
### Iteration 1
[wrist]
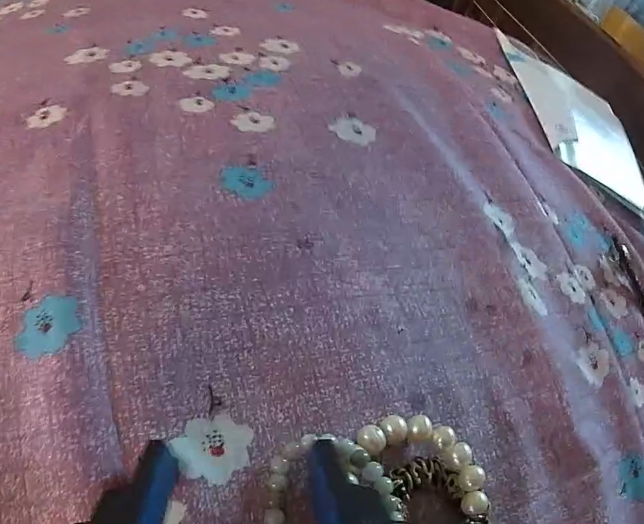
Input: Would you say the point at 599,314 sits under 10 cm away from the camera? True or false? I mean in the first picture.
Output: False.
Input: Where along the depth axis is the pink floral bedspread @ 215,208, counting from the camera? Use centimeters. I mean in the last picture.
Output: Roughly 17.2 cm from the viewpoint.

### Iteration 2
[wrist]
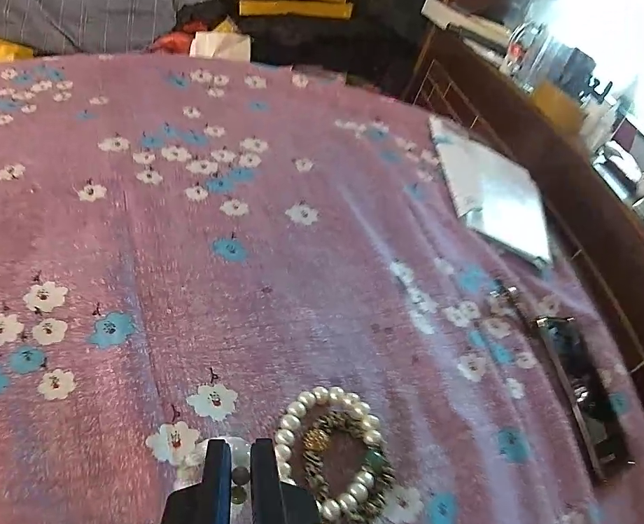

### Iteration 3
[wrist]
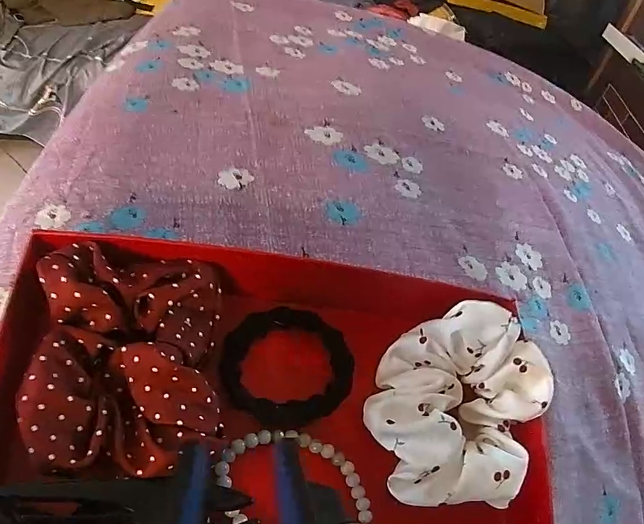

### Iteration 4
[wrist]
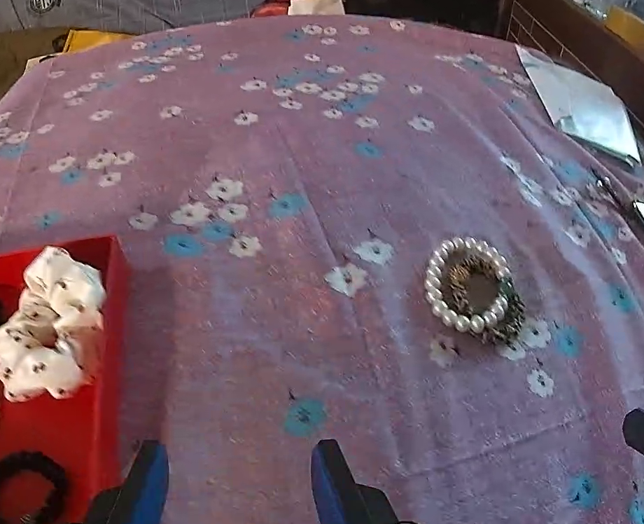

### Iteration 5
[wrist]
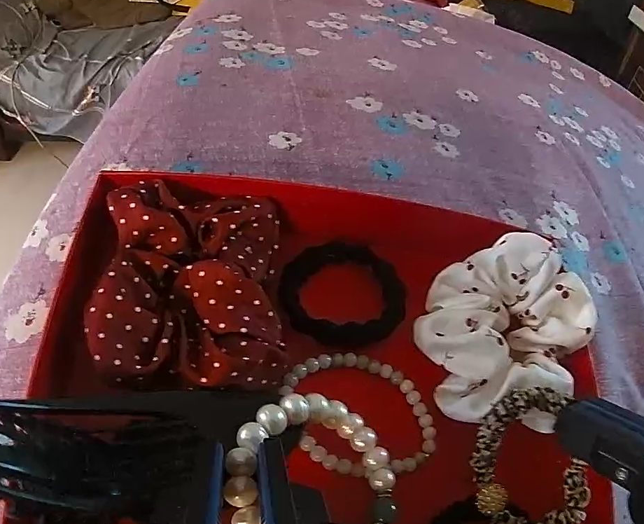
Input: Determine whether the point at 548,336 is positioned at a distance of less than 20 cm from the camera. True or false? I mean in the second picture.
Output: False.
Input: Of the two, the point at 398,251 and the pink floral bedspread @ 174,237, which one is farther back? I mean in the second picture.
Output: I think the point at 398,251.
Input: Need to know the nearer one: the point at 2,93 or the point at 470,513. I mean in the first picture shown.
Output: The point at 470,513, it seems.
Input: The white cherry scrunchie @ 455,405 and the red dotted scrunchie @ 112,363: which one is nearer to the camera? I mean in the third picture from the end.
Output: The red dotted scrunchie is in front.
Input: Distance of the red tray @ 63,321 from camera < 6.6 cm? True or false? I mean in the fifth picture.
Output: False.
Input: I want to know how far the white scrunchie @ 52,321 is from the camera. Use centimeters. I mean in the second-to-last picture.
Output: Close to 20.8 cm.
